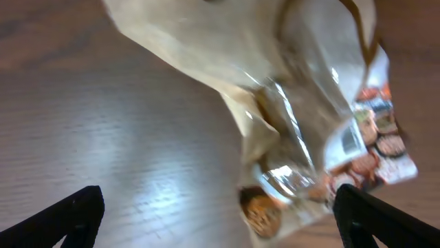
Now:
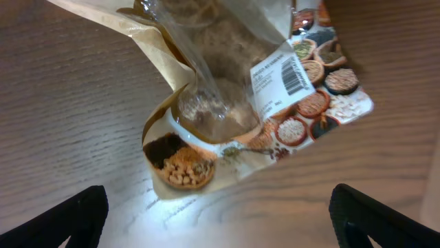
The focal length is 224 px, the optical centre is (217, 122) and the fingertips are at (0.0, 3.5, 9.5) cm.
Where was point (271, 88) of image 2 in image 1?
[331, 147]
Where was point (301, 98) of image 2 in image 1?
[355, 156]
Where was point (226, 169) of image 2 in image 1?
[291, 216]
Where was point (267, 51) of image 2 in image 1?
[339, 121]
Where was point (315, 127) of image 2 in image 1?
[364, 182]
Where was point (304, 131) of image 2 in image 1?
[354, 184]
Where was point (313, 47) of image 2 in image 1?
[371, 115]
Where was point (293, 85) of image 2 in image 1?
[350, 146]
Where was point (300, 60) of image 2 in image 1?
[358, 125]
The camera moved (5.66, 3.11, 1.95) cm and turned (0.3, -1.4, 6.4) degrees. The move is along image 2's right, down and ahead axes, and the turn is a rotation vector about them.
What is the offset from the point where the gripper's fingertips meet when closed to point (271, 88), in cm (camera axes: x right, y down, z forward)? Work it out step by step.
In image 1: (331, 147)
Lens distortion: small
Without the rotation = (331, 147) rotated by (-0.3, 1.4, -6.4) degrees = (340, 135)
Parallax in x = 340 - 271 = 69 px
Pixels from centre = 340 - 217 = 123 px
Depth = (focal length · move right - pixels from centre · move ahead) / parallax = (224 · 5.66 - 123 · 1.95) / 69 = (1267.84 - 239.85) / 69 = 1027.99 / 69 = 14.9 cm
Right of the camera = (x - centre x) · depth / focal length = (271 - 217) · 14.9 / 224 = 3.6 cm
Down from the camera = (y - centre y) · depth / focal length = (88 - 122) · 14.9 / 224 = -2.3 cm
Offset = (right, down, depth) - fingertips = (3.6, -2.3, 14.9) - (0.0, 3.5, 9.5) = (3.6, -5.8, 5.4) cm
Between the fingers? no
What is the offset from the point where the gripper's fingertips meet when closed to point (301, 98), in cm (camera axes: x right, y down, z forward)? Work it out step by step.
In image 1: (355, 156)
Lens distortion: small
Without the rotation = (355, 156) rotated by (-0.3, 1.4, -6.4) degrees = (366, 142)
Parallax in x = 366 - 301 = 65 px
Pixels from centre = 366 - 217 = 149 px
Depth = (focal length · move right - pixels from centre · move ahead) / parallax = (224 · 5.66 - 149 · 1.95) / 65 = (1267.84 - 290.55) / 65 = 977.29 / 65 = 15.0 cm
Right of the camera = (x - centre x) · depth / focal length = (301 - 217) · 15.0 / 224 = 5.6 cm
Down from the camera = (y - centre y) · depth / focal length = (98 - 122) · 15.0 / 224 = -1.6 cm
Offset = (right, down, depth) - fingertips = (5.6, -1.6, 15.0) - (0.0, 3.5, 9.5) = (5.6, -5.1, 5.5) cm
Between the fingers? no
